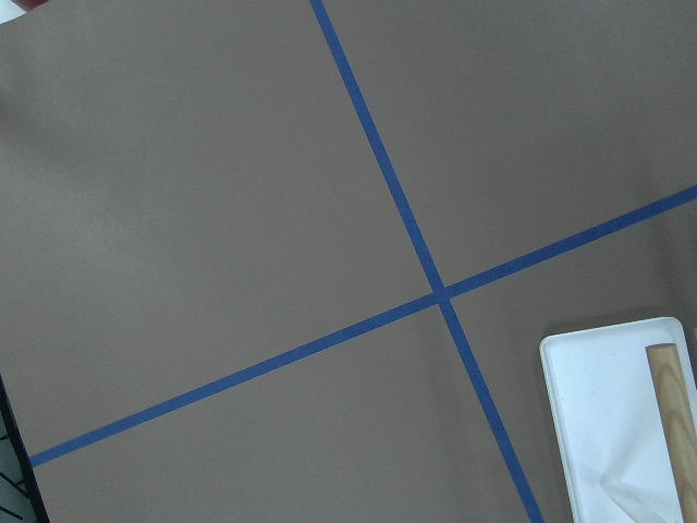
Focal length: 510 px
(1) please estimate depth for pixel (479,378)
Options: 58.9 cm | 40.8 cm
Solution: 40.8 cm
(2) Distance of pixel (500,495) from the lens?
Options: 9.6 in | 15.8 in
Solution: 15.8 in
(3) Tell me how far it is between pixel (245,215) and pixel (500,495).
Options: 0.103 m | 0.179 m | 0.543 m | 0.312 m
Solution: 0.312 m
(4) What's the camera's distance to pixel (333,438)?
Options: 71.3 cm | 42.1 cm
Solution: 42.1 cm
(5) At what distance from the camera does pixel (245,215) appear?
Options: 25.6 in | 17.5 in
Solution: 17.5 in
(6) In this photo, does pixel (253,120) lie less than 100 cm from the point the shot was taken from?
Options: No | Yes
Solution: Yes
